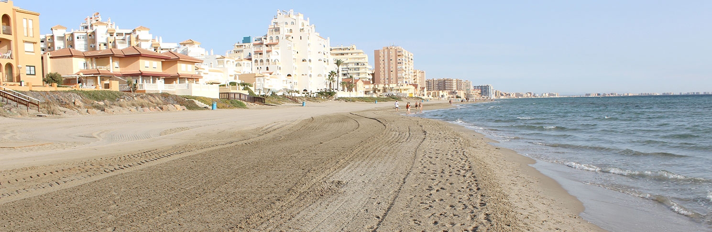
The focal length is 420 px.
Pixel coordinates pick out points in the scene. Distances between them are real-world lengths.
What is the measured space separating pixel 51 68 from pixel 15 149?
38.2m

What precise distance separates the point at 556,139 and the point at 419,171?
1089 centimetres

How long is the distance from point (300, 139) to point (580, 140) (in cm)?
1078

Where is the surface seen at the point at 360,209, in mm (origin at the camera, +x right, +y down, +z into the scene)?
(63, 1230, 5539)

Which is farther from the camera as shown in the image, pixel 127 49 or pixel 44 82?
pixel 127 49

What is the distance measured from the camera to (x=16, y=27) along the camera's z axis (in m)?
31.5

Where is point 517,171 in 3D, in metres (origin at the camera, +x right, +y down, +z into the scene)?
(3.56, 1.24, 9.33)

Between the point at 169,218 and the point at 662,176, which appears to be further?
the point at 662,176

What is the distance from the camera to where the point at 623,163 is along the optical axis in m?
10.7

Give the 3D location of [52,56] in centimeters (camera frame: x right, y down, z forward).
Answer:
(-3005, -592, 4178)

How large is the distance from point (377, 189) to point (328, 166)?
7.47 feet

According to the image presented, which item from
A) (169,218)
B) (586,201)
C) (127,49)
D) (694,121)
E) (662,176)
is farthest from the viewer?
(127,49)

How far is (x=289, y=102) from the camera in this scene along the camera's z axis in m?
60.9

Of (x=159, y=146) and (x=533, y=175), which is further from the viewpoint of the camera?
(x=159, y=146)

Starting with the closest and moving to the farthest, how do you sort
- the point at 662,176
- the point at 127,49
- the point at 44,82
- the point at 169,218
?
1. the point at 169,218
2. the point at 662,176
3. the point at 44,82
4. the point at 127,49

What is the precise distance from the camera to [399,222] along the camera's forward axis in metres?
5.01

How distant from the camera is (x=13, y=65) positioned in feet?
102

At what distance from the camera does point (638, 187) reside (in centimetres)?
793

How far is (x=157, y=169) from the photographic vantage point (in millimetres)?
8164

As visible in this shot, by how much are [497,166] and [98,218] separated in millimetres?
8046

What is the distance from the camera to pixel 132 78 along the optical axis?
132ft

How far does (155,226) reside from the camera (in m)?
4.67

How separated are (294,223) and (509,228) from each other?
8.21 ft
